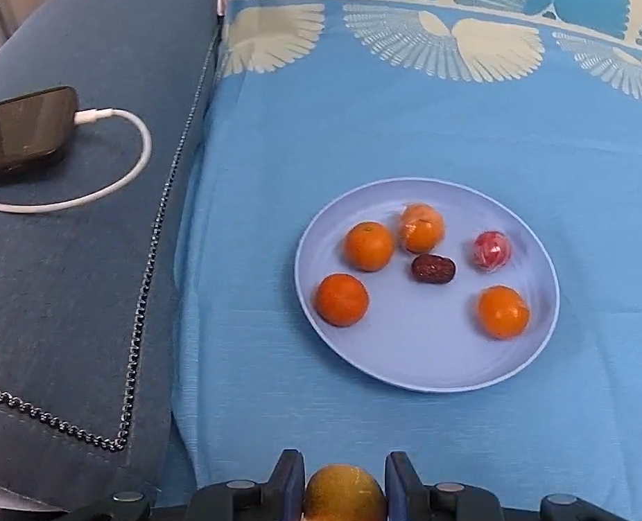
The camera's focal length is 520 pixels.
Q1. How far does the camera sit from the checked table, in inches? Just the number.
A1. Not in frame

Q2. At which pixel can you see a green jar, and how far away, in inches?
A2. Not visible

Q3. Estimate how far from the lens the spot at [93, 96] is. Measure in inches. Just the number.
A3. 13.4

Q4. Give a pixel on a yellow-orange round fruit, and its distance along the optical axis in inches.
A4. [344, 518], 4.6 inches

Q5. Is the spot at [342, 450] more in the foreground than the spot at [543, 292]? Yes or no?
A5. Yes

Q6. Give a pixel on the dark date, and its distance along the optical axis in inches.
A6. [432, 269], 15.4 inches

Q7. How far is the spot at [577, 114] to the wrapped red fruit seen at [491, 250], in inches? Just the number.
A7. 11.6

